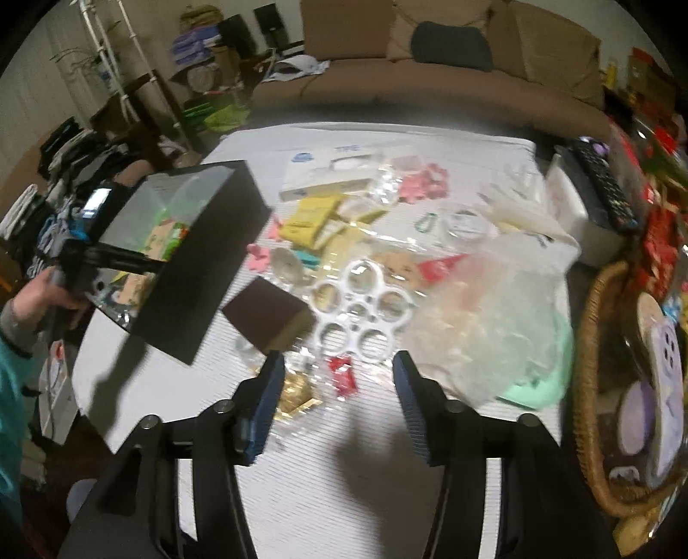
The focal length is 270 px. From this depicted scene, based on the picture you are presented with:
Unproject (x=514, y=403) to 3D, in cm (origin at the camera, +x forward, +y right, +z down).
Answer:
(21.7, 18.9, 12.6)

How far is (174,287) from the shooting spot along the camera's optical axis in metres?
0.267

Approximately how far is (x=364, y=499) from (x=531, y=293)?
26.5 cm

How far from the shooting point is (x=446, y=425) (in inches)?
2.76

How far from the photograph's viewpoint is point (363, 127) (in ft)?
1.698

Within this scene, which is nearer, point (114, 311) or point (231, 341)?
point (231, 341)

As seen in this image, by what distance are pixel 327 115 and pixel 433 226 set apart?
88.6 centimetres

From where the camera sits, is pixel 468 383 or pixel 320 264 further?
pixel 320 264

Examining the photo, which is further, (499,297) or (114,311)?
(114,311)

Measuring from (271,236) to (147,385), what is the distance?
1.011 feet

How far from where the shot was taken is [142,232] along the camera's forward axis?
1.555 feet

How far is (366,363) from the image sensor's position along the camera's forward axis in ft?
0.905

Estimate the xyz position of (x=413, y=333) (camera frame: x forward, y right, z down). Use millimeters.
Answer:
(254, 76, 47)

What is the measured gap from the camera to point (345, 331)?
0.284 m

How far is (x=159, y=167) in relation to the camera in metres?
0.872

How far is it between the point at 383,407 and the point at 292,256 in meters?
0.204

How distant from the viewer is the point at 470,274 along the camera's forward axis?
0.267 m

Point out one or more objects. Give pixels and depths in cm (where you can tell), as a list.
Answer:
- wicker basket [593,387]
- brown box [268,316]: 27.8 cm
- white ribbed tablecloth [335,473]: 22.1 cm
- dark cushion [451,45]
- table [344,495]: 20.7 cm
- long brown sofa [451,82]: 72.5 cm
